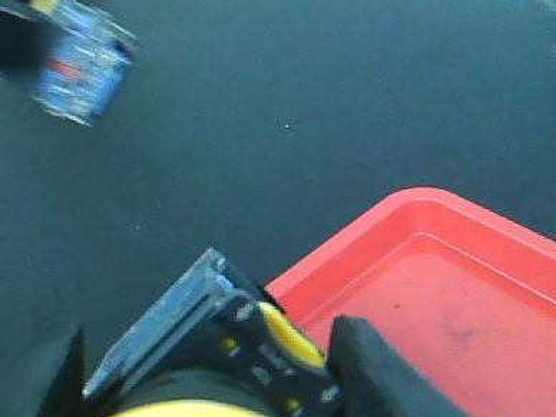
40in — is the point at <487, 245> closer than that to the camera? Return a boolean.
true
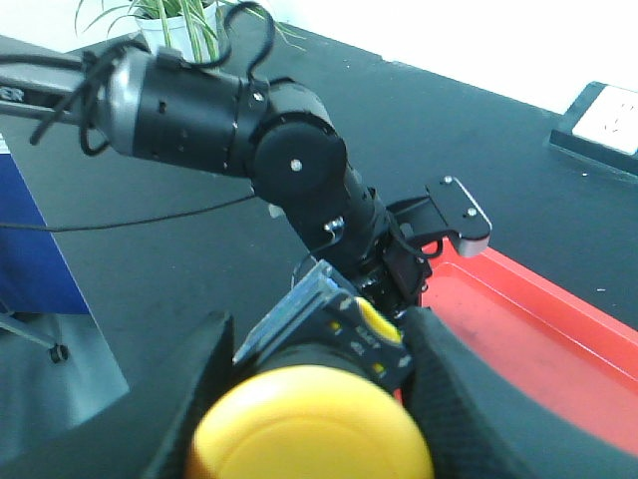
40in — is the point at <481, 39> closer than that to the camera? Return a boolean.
true
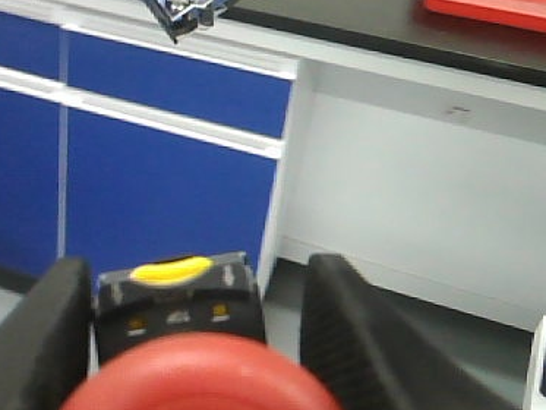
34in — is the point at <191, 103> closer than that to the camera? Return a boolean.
false
